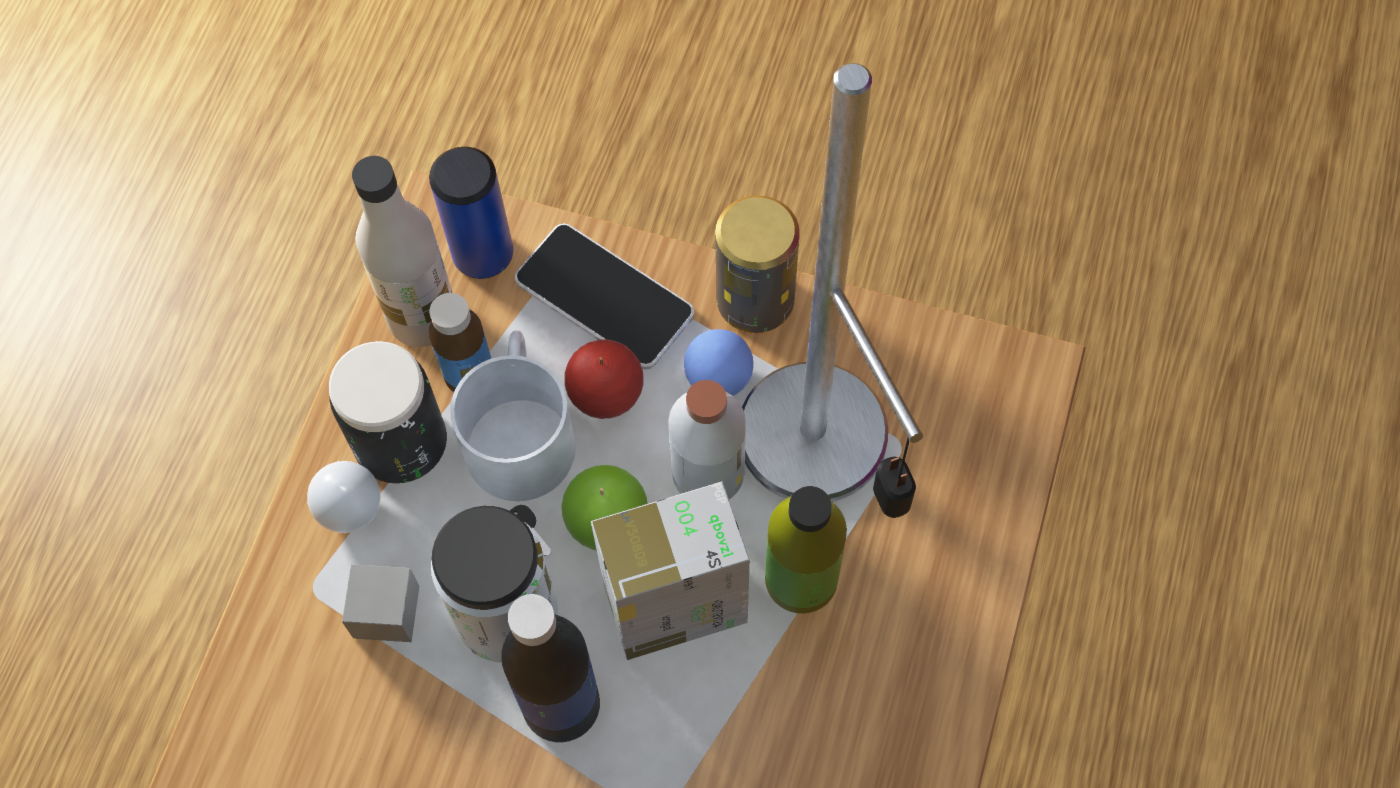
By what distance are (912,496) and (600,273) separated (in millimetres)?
406

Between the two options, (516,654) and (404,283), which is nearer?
(516,654)

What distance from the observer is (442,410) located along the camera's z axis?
1473 mm

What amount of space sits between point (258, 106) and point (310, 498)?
107.3cm

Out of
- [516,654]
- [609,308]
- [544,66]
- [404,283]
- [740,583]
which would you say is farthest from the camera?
[544,66]

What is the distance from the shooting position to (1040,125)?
2.300 metres

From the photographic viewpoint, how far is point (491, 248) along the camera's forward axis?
147.7 centimetres

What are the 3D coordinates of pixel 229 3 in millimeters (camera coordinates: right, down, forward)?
(-630, -523, 2395)

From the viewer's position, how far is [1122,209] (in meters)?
2.249

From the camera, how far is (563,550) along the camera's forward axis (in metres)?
1.422

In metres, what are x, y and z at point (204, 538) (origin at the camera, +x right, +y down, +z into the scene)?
(-0.579, 0.169, 2.089)

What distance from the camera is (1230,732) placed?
1.980 m

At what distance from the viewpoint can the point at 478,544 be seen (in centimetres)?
127.0

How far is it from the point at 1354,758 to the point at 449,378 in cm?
113.5

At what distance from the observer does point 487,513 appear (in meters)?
1.279

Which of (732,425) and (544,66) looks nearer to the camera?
(732,425)

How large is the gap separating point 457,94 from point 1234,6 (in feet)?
3.388
